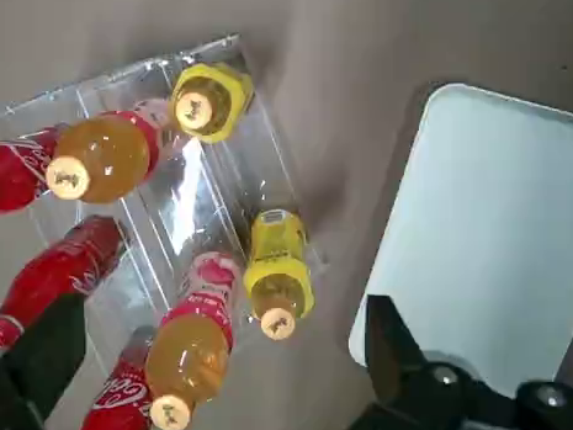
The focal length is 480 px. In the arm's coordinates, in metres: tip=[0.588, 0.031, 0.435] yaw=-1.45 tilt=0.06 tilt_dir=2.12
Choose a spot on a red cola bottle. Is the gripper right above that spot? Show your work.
Red cola bottle: pixel (83, 258)
Spot straight below the gripper: (270, 135)
Gap right in the image ~ -0.149 m
Gap up in the image ~ -0.078 m
Image right, in the arm's axes = (cos(yaw), sin(yaw)) = (cos(-1.45), sin(-1.45)) = (0.121, -0.993)
Image up, in the arm's axes = (-sin(yaw), cos(yaw)) = (0.993, 0.121)
Move = gap right * image right + gap up * image up = -0.149 * (0.121, -0.993) + (-0.078) * (0.993, 0.121) = (-0.095, 0.139) m
Target = tip + move = (0.588, 0.031) + (-0.095, 0.139) = (0.493, 0.170) m
Distance to move = sqrt((-0.095)**2 + 0.139**2) = 0.168 m
Lined up (within 0.02 m)? 0.168 >= 0.02, so no
